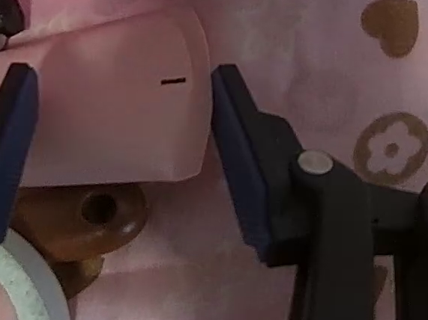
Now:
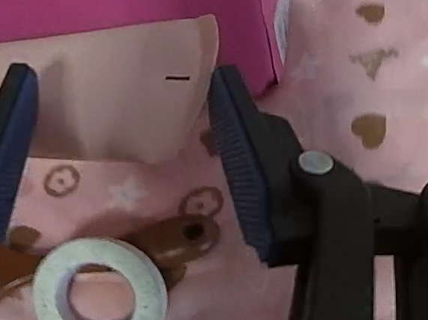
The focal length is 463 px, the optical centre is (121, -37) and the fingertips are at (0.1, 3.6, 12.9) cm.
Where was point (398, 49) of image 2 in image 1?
out of view
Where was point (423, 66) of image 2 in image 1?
out of view
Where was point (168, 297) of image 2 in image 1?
[71, 309]
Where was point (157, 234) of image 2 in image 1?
[51, 214]
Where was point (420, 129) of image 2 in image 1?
out of view
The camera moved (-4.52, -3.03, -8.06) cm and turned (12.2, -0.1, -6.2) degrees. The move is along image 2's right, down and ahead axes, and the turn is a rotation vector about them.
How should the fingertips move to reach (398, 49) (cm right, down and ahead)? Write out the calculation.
Same point in image 1: out of view, so can't triangulate
Estimated depth ≈ 21.5 cm
Right of the camera ≈ 15.0 cm
Down from the camera ≈ 4.7 cm
From the fingertips = (right, down, depth) - fingertips = (15.0, 4.7, 21.5) - (0.1, 3.6, 12.9) = (14.9, 1.1, 8.6) cm
Between the fingers? no
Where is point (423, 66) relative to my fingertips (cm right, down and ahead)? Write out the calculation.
Same point in image 1: out of view, so can't triangulate
Estimated depth ≈ 20.2 cm
Right of the camera ≈ 16.0 cm
Down from the camera ≈ 5.5 cm
From the fingertips = (right, down, depth) - fingertips = (16.0, 5.5, 20.2) - (0.1, 3.6, 12.9) = (15.9, 1.9, 7.3) cm
Between the fingers? no
